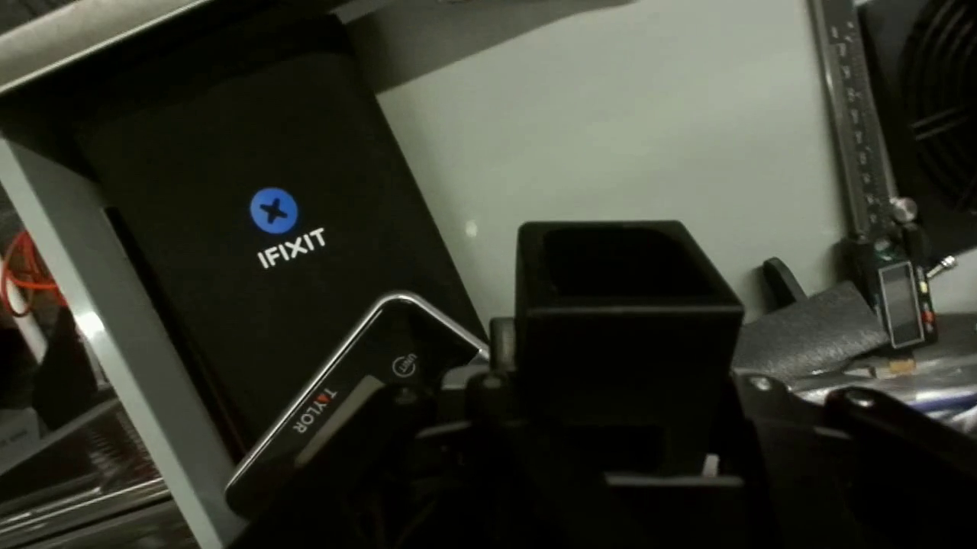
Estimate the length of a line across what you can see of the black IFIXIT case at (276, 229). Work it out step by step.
True size ≈ 15.0 cm
Edge pixels: (188, 40), (332, 350)
Size in the image = √((332 - 188)² + (350 - 40)²) = 342 px
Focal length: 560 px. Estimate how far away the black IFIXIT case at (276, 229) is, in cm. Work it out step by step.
Depth = focal length × true size / size in the image = 560 × 15.0 / 342 = 24.6 cm
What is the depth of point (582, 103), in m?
0.273
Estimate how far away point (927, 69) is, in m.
0.254
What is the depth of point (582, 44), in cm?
26.7
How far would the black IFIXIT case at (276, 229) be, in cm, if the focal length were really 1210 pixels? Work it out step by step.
Depth = focal length × true size / size in the image = 1210 × 15.0 / 342 = 53.1 cm
